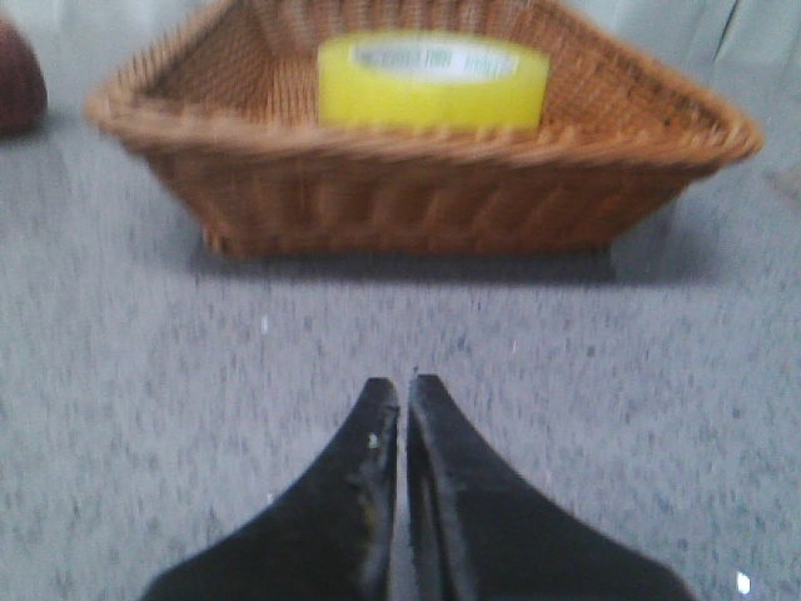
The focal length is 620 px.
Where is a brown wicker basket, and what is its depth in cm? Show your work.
Pixel: (413, 189)
Endpoints: (99, 128), (759, 128)
Apparent size = 759 - 99 = 660 px
Physical size ≈ 22.6 cm
Distance from the camera = focal length * physical size / apparent size = 620 * 22.6 / 660 = 21.2 cm
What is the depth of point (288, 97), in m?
0.398
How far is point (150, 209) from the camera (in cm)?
28.3
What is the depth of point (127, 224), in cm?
27.0
